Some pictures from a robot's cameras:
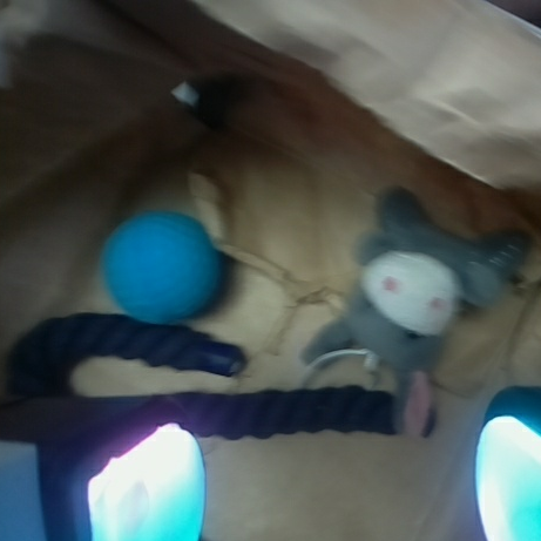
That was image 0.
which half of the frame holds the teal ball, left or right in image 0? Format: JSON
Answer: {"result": "left"}
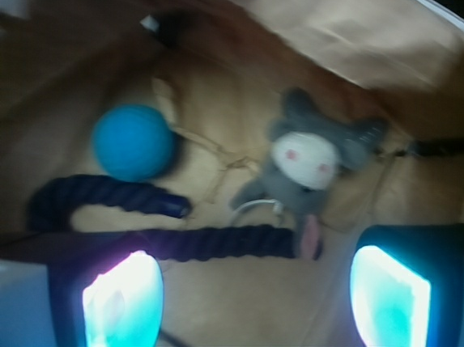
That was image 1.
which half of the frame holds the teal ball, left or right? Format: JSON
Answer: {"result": "left"}
